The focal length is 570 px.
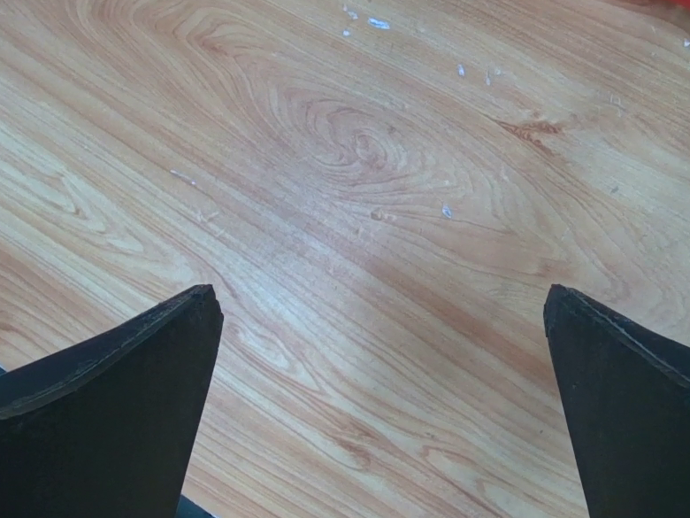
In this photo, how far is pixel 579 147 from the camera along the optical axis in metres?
0.208

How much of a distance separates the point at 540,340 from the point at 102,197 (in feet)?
0.632

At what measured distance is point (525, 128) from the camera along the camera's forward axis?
21.2cm

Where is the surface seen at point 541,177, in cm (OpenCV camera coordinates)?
(7.5, -3.1, 21.1)

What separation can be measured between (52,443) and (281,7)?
0.651 ft

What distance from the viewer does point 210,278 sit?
0.799 feet

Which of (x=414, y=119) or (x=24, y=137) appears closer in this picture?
(x=414, y=119)

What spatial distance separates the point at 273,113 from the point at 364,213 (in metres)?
0.056

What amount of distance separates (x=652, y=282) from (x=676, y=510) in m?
0.142

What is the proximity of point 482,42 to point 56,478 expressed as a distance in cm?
19.8

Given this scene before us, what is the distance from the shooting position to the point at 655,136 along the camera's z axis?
0.660ft

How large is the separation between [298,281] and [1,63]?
0.169 metres

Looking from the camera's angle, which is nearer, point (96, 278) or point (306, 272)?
point (306, 272)

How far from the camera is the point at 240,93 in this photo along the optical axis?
23.7 cm

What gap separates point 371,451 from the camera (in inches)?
9.10

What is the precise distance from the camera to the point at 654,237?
20.3cm

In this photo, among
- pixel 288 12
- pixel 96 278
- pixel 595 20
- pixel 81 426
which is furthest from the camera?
pixel 96 278

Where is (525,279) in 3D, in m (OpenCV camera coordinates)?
(0.069, 0.008, 0.214)

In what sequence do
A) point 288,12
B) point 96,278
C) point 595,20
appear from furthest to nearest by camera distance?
1. point 96,278
2. point 288,12
3. point 595,20

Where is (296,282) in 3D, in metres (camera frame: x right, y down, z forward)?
(-0.019, 0.009, 0.235)

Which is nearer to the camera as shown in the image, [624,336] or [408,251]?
[624,336]

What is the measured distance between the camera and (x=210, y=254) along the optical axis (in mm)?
243

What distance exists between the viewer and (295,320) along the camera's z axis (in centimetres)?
23.6
